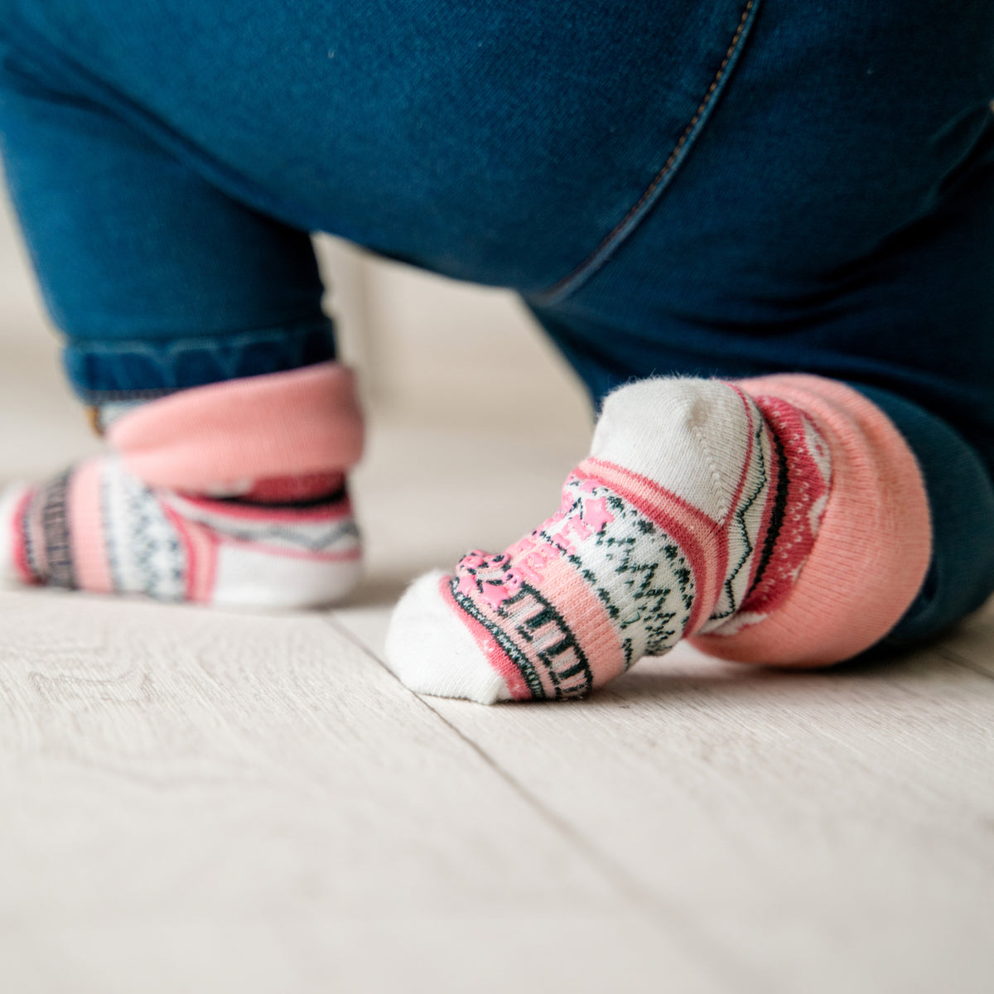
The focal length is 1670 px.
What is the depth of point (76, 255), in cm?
51.3
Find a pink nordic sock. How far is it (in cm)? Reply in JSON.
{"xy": [681, 543], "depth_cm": 41.2}
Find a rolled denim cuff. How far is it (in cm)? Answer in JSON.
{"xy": [192, 361], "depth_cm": 51.9}
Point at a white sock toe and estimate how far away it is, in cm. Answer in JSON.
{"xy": [438, 648], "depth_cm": 42.5}
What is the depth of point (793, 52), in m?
0.409
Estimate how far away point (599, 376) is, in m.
0.554
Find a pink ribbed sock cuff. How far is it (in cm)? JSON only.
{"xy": [846, 538], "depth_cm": 43.5}
